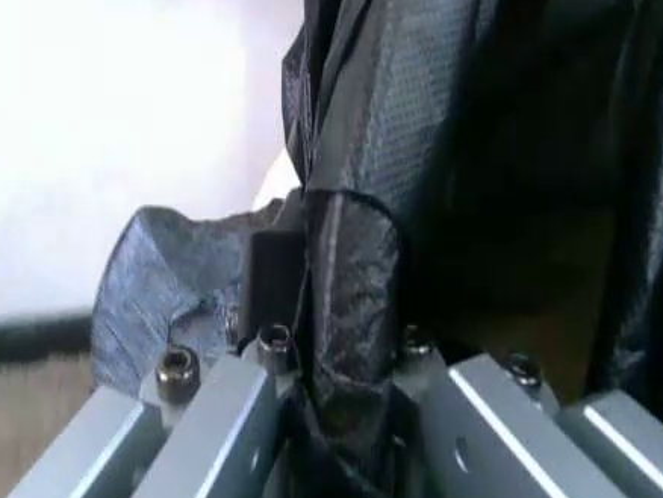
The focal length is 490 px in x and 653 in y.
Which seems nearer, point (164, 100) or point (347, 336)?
point (347, 336)

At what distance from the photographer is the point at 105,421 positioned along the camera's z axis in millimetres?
74

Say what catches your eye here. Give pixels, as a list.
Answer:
- garbage bag (500, 143)

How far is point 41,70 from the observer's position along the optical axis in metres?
0.35

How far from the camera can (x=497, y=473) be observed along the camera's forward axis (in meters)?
0.08

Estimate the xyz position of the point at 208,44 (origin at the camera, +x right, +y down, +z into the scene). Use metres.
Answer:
(-0.100, -0.124, 0.383)

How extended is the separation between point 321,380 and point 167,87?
0.35 metres

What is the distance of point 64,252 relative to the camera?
45.4 cm

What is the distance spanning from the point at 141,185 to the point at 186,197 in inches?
1.75

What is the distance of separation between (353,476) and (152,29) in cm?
34.4

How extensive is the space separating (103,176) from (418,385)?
39.9 cm

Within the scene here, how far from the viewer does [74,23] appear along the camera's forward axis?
34.0 cm

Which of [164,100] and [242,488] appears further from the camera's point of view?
[164,100]

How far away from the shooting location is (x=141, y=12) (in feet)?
1.16

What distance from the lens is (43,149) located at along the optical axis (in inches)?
15.29

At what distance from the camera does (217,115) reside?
0.42 m

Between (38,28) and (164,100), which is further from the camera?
(164,100)

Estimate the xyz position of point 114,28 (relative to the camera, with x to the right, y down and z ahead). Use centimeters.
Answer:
(-16.6, -12.7, 35.2)
